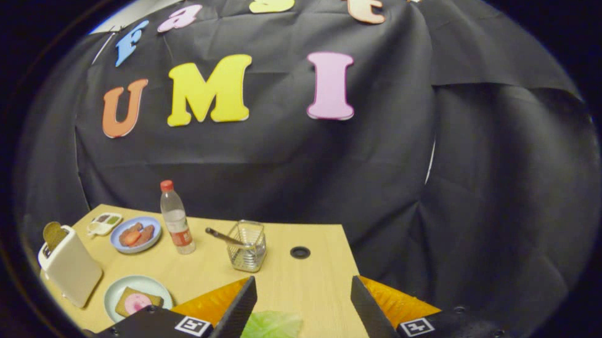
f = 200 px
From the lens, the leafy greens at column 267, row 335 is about 8.2 in away.
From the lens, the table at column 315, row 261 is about 17.3 in away.
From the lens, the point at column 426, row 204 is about 25.4 in away.
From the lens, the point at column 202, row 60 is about 23.6 in away.
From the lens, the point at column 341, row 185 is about 29.0 in away.
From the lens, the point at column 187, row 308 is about 2.7 in away.
